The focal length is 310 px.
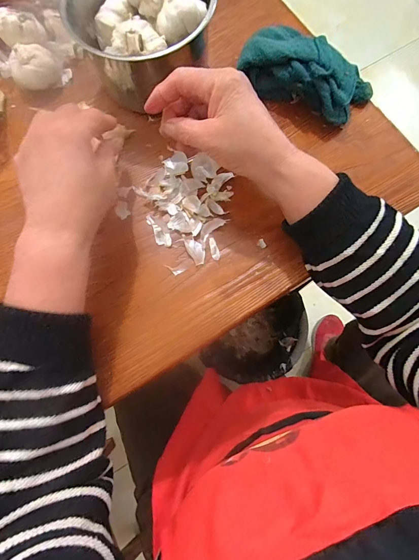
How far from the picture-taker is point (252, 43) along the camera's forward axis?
1.137 ft

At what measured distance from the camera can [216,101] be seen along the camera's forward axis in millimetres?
260

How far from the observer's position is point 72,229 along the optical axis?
24.0cm

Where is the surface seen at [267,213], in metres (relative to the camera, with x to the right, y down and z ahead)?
(0.063, -0.073, 0.338)

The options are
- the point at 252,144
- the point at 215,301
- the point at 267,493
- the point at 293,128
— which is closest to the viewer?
the point at 267,493

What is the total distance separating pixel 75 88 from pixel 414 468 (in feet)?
1.66

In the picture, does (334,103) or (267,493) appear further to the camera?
(334,103)

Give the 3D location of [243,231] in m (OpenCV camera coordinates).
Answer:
(0.038, -0.054, 0.340)

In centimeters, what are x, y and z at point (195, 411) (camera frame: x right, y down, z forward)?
(-2.4, 22.1, 52.0)

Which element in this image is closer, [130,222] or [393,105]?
[130,222]

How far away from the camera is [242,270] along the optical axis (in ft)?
1.08

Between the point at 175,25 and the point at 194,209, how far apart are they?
0.18 meters

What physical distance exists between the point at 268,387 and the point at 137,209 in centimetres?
47.8

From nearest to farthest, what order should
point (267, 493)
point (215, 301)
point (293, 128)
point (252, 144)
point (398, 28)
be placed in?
point (267, 493) < point (252, 144) < point (215, 301) < point (293, 128) < point (398, 28)

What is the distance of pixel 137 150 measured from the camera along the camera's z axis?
0.36 meters

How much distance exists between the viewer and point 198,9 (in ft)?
1.00

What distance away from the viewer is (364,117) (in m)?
0.36

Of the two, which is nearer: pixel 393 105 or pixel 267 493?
pixel 267 493

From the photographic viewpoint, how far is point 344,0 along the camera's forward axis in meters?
1.31

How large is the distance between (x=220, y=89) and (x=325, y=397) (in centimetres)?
50.4

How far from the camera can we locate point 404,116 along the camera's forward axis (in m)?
1.28

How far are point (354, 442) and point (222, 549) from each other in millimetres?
119

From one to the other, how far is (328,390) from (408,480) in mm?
381
